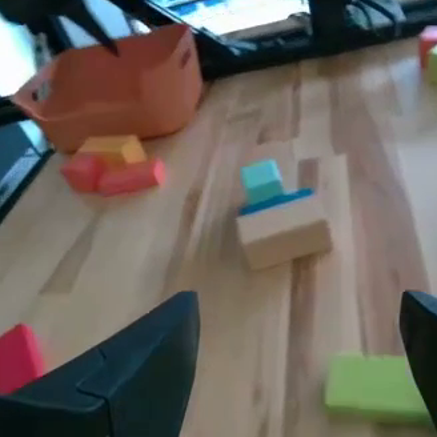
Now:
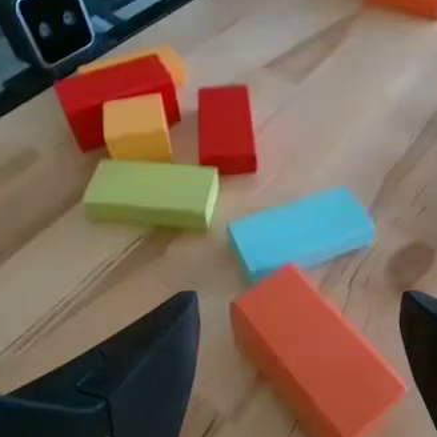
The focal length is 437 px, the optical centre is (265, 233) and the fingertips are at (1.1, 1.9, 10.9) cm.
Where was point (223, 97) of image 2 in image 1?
[6, 343]
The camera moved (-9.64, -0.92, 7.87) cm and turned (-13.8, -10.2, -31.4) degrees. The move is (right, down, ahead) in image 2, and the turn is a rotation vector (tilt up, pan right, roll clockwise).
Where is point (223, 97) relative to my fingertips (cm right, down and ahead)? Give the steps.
Same point in image 1: (6, 343)
Lens distortion: small
Corrected for the turn = (6, 343) rotated by (13.8, 10.2, 31.4) degrees = (108, 118)
Disparity in x = 108 - 223 = -115 px
Pixels from centre = 108 - 265 = -157 px
Depth = (focal length × move right - pixels from centre × move ahead) / disparity = (437 × (-9.64) - (-157) × 7.87) / (-115) = (-4212.68 - (-1235.59)) / (-115) = -2977.09 / (-115) = 25.9 cm
Right of the camera = (x - centre x) × depth / focal length = (223 - 265) × 25.9 / 437 = -2.5 cm
Down from the camera = (y - centre y) × depth / focal length = (97 - 233) × 25.9 / 437 = -8.1 cm
From the fingertips = (right, down, depth) - fingertips = (-2.5, -8.1, 25.9) - (1.1, 1.9, 10.9) = (-3.6, -10.0, 15.0) cm
If I closed now, would that point be between the fingertips? no
